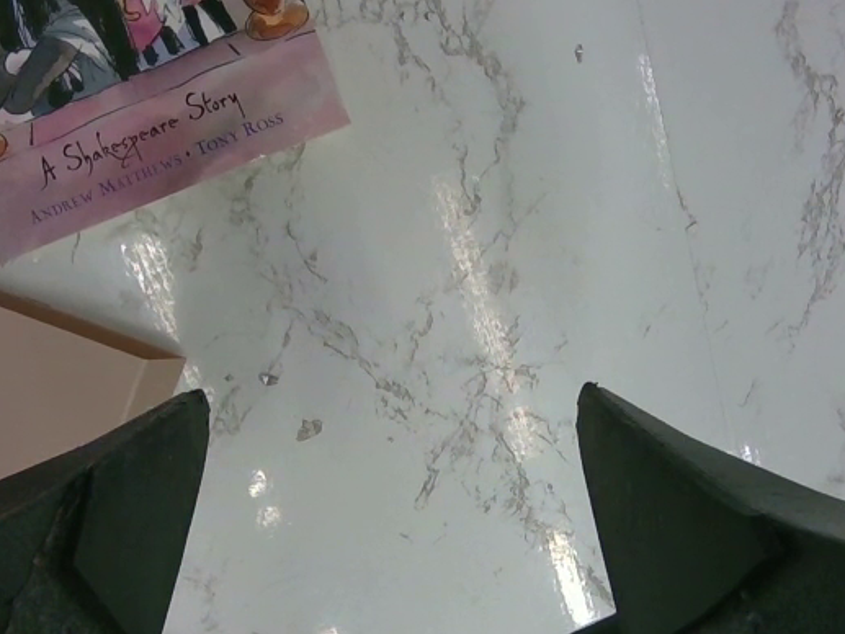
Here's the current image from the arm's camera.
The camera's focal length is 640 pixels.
Query: Which side of the image should the pinkish-purple book located at (x=71, y=77) move toward to become horizontally centred?
Result: Right.
Query: Would the fingertips end up short of the pinkish-purple book located at (x=71, y=77) if the gripper moved forward exactly 0.24 m? Answer yes or no.
Result: No.
